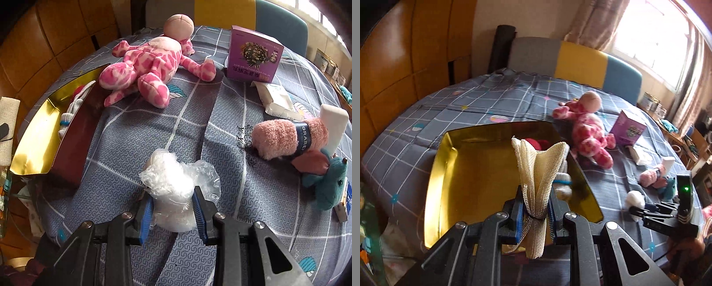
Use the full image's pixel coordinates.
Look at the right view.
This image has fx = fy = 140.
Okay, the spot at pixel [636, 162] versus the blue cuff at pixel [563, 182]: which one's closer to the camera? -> That's the blue cuff at pixel [563, 182].
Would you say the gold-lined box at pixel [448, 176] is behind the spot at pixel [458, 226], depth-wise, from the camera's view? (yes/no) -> yes
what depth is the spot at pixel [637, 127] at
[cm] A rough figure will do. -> That's 36 centimeters.
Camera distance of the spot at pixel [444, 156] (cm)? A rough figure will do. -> Looks like 27 centimeters.
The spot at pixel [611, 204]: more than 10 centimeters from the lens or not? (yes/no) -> yes
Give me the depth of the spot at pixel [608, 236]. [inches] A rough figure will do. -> Around 2 inches.
